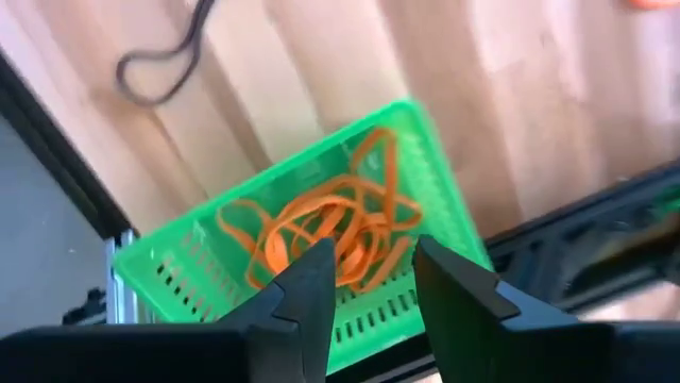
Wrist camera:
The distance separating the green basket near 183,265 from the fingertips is 127 mm.
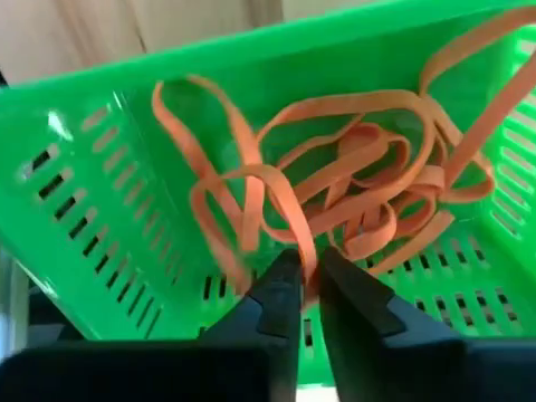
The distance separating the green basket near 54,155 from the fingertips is 77 mm.
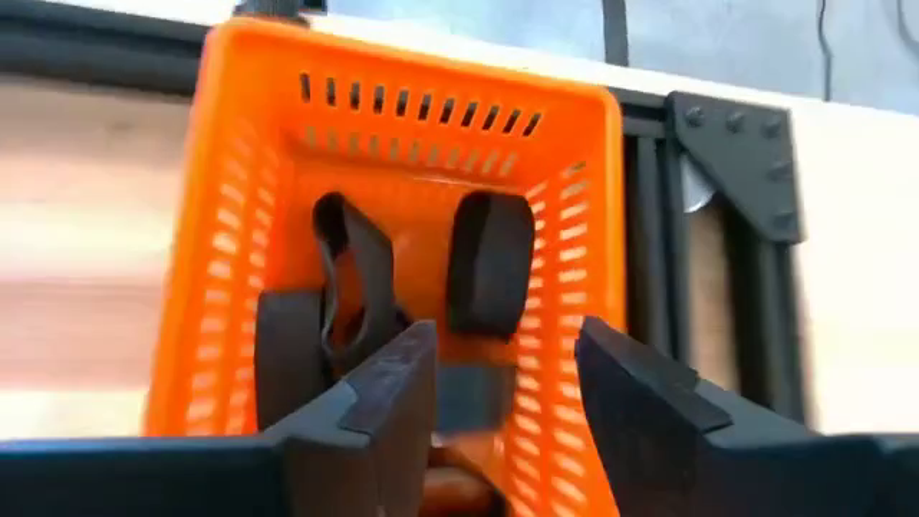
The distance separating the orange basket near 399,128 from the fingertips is 82 mm.
